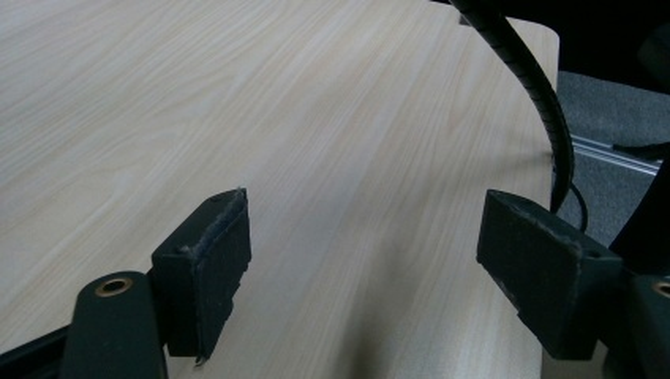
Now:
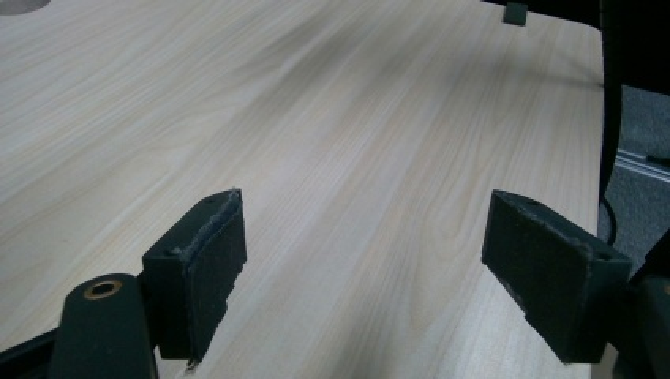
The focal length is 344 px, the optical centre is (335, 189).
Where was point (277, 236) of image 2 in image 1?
hidden
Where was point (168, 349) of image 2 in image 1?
on the gripper
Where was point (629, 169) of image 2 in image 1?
[597, 158]
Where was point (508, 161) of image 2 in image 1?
[462, 167]
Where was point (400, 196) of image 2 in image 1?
[354, 209]
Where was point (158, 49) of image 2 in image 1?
[105, 63]
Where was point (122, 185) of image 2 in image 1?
[61, 213]
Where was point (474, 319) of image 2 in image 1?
[426, 335]
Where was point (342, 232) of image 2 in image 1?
[293, 251]
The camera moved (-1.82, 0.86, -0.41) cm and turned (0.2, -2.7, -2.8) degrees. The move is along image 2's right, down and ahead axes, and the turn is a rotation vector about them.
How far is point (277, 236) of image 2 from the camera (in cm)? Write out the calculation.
Match in image 1: hidden, so can't triangulate
Estimated depth ≈ 17.7 cm
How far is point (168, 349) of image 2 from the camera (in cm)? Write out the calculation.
Match in image 1: it moves with the camera, so can't triangulate
Estimated depth ≈ 6.8 cm
